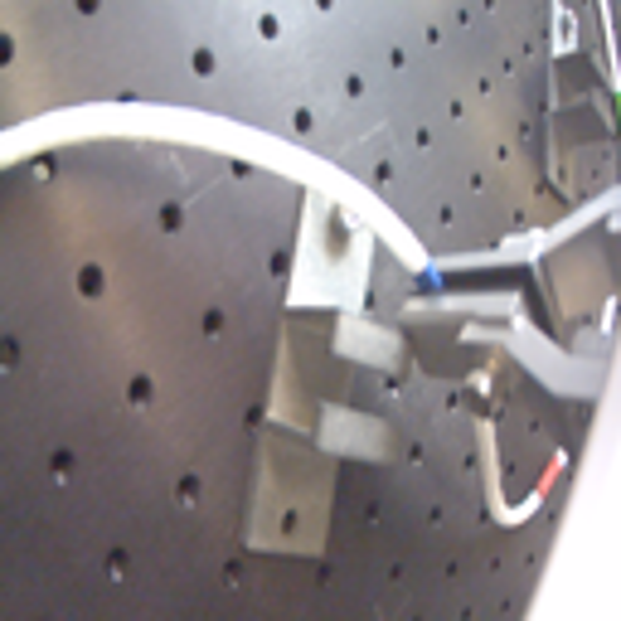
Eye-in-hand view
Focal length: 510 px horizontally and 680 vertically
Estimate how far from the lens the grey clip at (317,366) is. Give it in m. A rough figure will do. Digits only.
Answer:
0.15
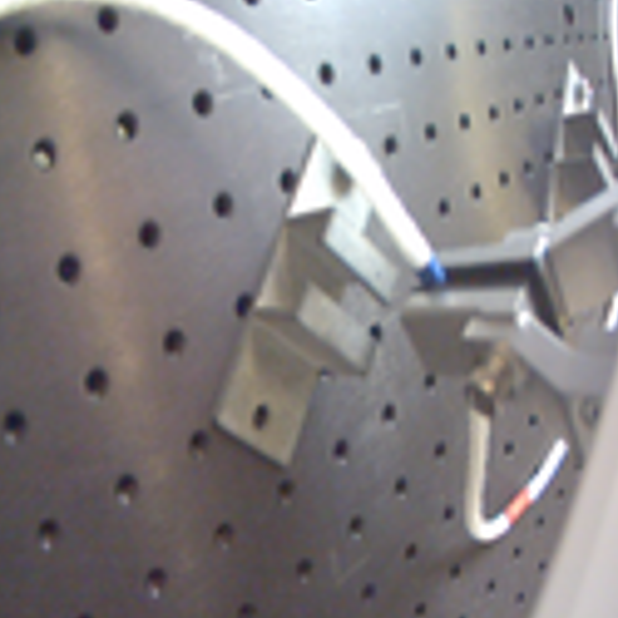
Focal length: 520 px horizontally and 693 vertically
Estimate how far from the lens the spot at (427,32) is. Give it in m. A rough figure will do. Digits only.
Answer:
0.21
